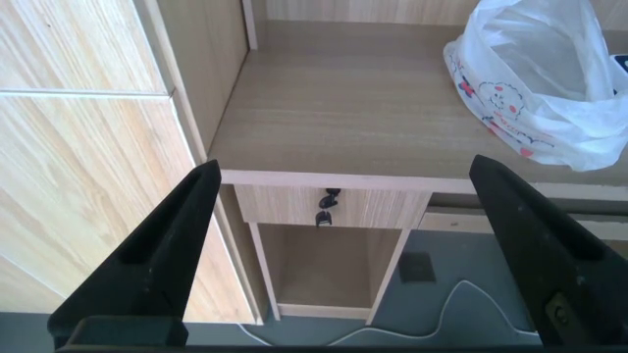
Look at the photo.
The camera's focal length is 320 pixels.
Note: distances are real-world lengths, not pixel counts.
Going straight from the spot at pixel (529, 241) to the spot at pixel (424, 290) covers 101.8 cm.
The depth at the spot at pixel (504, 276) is 105.8 cm.
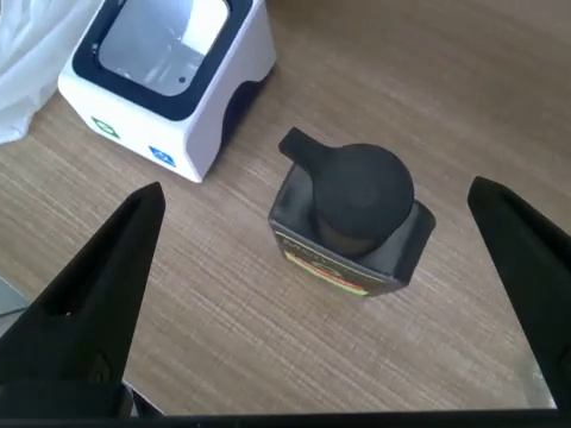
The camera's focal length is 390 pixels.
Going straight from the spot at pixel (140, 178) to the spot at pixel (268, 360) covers 14.6 cm.
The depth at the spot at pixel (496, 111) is 26.3 cm.
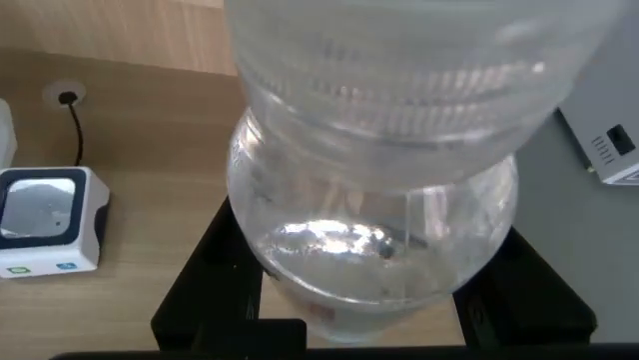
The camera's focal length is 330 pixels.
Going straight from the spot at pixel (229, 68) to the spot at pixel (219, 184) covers 18.3 cm.
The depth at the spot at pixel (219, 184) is 40.6 cm.
